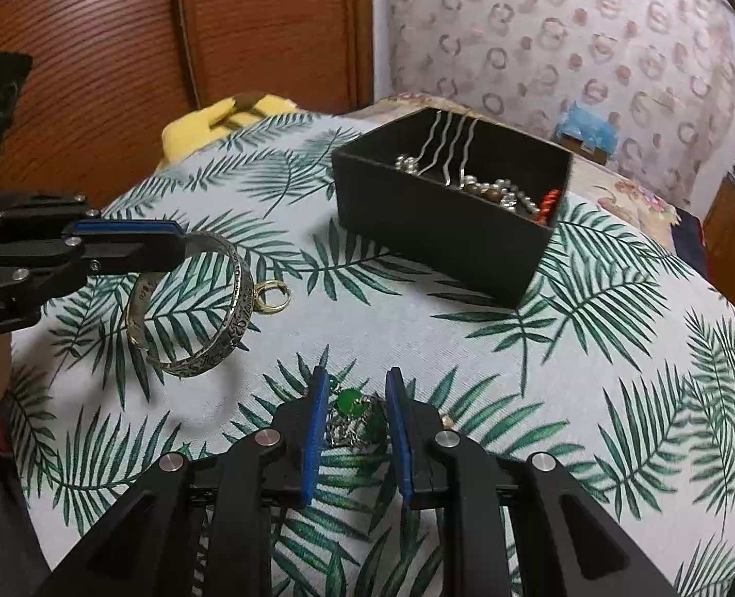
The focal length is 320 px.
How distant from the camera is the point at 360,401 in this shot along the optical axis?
0.133 metres

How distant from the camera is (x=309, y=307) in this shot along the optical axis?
16.8 centimetres

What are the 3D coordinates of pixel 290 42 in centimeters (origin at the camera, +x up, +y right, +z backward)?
(87.0, -25.2, -79.2)

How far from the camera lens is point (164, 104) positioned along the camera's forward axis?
619 millimetres

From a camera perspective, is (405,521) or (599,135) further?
(599,135)

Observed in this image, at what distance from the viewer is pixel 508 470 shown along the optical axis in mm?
70

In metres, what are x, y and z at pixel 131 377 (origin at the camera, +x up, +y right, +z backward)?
(-0.044, -0.132, -0.138)

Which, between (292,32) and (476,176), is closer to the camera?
(476,176)

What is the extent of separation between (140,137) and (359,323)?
0.876 metres

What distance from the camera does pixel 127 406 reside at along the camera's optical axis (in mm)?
126

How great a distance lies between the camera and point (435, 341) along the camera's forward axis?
15.4cm

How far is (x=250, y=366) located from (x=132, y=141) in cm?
85.4

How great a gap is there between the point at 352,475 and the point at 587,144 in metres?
1.944

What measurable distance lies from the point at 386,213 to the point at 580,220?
177mm

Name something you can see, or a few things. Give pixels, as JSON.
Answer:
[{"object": "bangle", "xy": [214, 344]}, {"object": "small gold ring", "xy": [271, 294]}]

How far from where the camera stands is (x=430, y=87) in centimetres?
180.0

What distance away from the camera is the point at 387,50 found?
5.709 ft

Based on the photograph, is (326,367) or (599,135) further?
(599,135)
